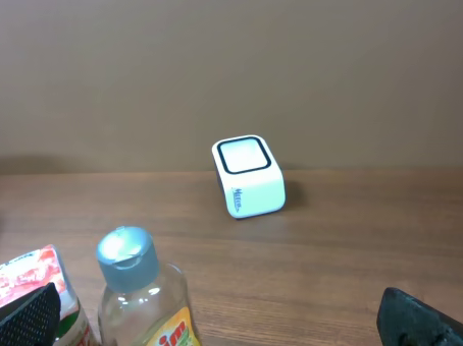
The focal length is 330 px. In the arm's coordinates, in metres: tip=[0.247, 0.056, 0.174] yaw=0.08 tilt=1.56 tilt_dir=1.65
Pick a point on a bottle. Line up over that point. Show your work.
Bottle: at (148, 331)
Spot straight below the gripper: below the picture
Error right in the picture ≈ -0.050 m
Error up in the picture ≈ 0.061 m
Picture right, in the arm's axes = (cos(yaw), sin(yaw)) = (cos(0.08), sin(0.08)) = (0.997, 0.080)
Picture up, in the arm's axes = (-sin(yaw), cos(yaw)) = (-0.080, 0.997)
Move = error right * picture right + error up * picture up = -0.050 * (0.997, 0.080) + 0.061 * (-0.080, 0.997) = (-0.055, 0.057) m
Goal = tip + move = (0.247, 0.056) + (-0.055, 0.057) = (0.192, 0.113) m
Distance to move = sqrt((-0.055)^2 + 0.057^2) = 0.079 m
Lined up before moving (within 0.02 m)? 0.079 >= 0.02, so no
